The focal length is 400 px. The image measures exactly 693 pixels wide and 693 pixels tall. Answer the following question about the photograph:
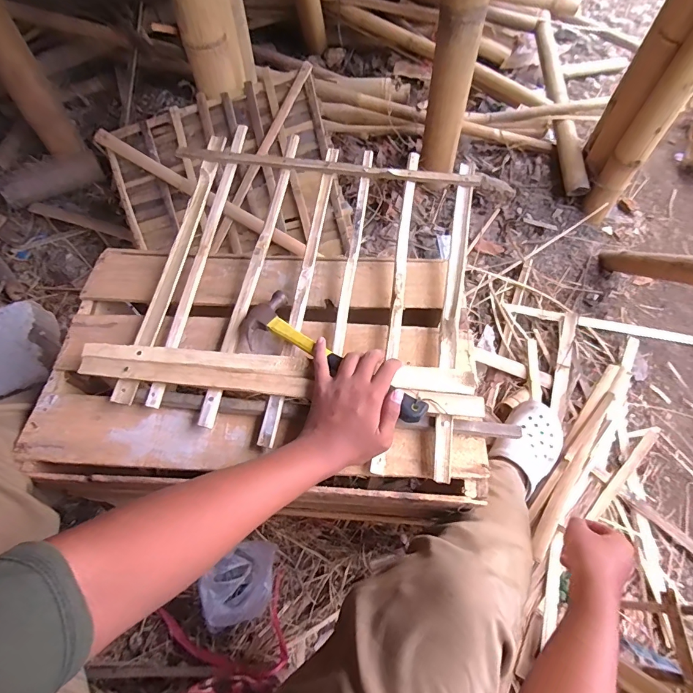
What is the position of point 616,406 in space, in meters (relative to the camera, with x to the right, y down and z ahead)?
(0.577, 0.129, 0.855)

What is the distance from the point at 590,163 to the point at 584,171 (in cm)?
4.2

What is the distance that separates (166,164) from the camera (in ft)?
3.137

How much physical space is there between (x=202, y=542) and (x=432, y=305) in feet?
1.407

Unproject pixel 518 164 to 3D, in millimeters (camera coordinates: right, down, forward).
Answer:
(540, -571, 1255)

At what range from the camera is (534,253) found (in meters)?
1.078

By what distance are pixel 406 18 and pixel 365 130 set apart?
51.8 centimetres

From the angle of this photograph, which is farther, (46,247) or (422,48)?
(422,48)

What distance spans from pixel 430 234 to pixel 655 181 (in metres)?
0.847

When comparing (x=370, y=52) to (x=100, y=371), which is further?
(x=370, y=52)

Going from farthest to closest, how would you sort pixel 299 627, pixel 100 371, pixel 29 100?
pixel 29 100 > pixel 299 627 > pixel 100 371

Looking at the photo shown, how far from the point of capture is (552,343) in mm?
977

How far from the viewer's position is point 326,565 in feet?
2.409

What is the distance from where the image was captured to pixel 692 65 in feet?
2.728

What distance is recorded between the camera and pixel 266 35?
1.490 metres

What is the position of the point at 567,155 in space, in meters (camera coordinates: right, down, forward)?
(0.645, -0.559, 1.170)

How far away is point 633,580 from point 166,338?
0.919 metres

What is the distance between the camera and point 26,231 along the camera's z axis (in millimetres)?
1082

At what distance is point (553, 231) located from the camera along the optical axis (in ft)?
3.702

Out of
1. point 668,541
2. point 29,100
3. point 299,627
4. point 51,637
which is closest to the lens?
point 51,637

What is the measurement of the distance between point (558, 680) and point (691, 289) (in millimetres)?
1143

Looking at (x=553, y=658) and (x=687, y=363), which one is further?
(x=687, y=363)

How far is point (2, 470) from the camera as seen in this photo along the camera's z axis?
466 millimetres
